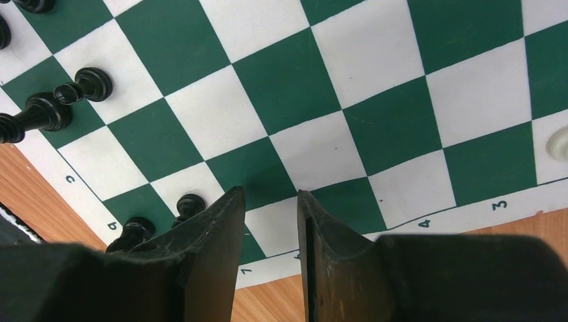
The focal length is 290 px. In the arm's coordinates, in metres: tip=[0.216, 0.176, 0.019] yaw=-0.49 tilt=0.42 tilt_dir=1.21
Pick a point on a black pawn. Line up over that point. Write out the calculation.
Black pawn: pixel (91, 87)
Spot straight below the gripper: (270, 188)
Error right in the picture ≈ -0.078 m
Error up in the picture ≈ 0.056 m
Picture right, in the arm's axes = (cos(yaw), sin(yaw)) = (cos(-0.49), sin(-0.49)) = (0.882, -0.471)
Picture up, in the arm's axes = (-sin(yaw), cos(yaw)) = (0.471, 0.882)
Move = error right * picture right + error up * picture up = -0.078 * (0.882, -0.471) + 0.056 * (0.471, 0.882) = (-0.042, 0.086) m
Target = tip + move = (0.216, 0.176) + (-0.042, 0.086) = (0.174, 0.262) m
Distance to move = sqrt((-0.042)^2 + 0.086^2) = 0.096 m
Lined up before moving (within 0.02 m)? 0.096 >= 0.02, so no
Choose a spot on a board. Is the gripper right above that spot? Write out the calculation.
Board: pixel (383, 104)
Spot straight below the gripper: (270, 188)
Error right in the picture ≈ 0.052 m
Error up in the picture ≈ 0.047 m
Picture right, in the arm's axes = (cos(yaw), sin(yaw)) = (cos(-0.49), sin(-0.49)) = (0.882, -0.471)
Picture up, in the arm's axes = (-sin(yaw), cos(yaw)) = (0.471, 0.882)
Move = error right * picture right + error up * picture up = 0.052 * (0.882, -0.471) + 0.047 * (0.471, 0.882) = (0.068, 0.017) m
Target = tip + move = (0.216, 0.176) + (0.068, 0.017) = (0.284, 0.193) m
Distance to move = sqrt(0.068^2 + 0.017^2) = 0.070 m
Lined up (within 0.02 m)? 0.070 >= 0.02, so no
